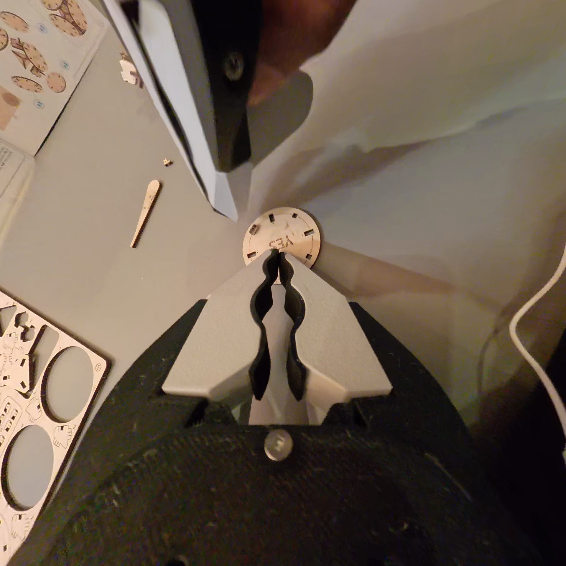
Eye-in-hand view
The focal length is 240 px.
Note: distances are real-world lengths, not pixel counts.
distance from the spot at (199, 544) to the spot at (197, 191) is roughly 19.7 cm
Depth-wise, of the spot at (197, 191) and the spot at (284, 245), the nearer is the spot at (284, 245).
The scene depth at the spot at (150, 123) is 22.2 cm.
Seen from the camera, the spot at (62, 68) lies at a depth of 25.9 cm.
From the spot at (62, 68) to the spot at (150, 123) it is 14.9 cm.
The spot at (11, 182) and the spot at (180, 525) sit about 36.9 cm from each other.
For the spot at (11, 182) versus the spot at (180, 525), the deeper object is the spot at (11, 182).
